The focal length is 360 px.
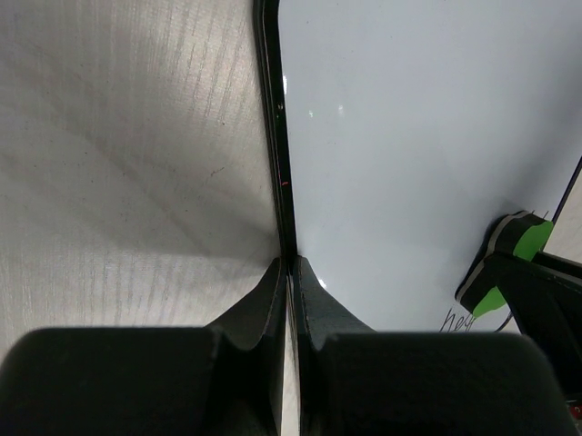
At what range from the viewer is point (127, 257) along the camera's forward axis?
114mm

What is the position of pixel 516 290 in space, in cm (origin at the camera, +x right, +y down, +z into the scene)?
(13.4, 4.0, 21.2)

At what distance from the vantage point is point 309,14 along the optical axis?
0.093 meters

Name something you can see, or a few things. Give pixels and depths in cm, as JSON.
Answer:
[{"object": "eraser", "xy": [514, 247], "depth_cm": 20.4}]

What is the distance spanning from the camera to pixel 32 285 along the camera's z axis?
0.105 m

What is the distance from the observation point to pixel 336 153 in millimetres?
124

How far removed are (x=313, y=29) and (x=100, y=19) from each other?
5.2 centimetres

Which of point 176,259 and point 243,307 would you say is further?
point 176,259

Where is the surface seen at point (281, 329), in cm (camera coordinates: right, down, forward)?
(-0.3, 3.0, 10.2)

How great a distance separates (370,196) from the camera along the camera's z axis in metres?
0.143

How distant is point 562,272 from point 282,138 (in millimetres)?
194

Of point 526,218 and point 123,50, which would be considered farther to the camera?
point 526,218

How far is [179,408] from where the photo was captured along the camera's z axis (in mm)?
30

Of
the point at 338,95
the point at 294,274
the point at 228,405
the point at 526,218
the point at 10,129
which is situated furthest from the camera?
the point at 526,218

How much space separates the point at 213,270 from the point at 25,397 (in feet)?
0.336

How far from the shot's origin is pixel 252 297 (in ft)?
0.330

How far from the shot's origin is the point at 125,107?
91 mm
